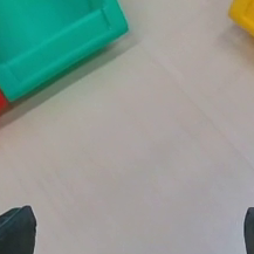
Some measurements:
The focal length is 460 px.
Q1. Is the spot at 190,21 at a shallower depth than the spot at 59,245?
A1. No

Q2. What's the camera depth reading for the green bin located at 60,7? Answer in millimeters.
A2. About 458 millimeters

Q3. Estimate, in the real 3D scene, the distance from the spot at 59,245 to the green bin located at 60,7. Answer in millimeters.
A3. About 232 millimeters

Q4. Where along the depth axis is the spot at 26,245, counting from the camera? Answer in millimeters.
A4. About 143 millimeters

Q5. If I'm looking through this camera, how far away is the spot at 53,159? Answer in millimeters.
A5. About 386 millimeters

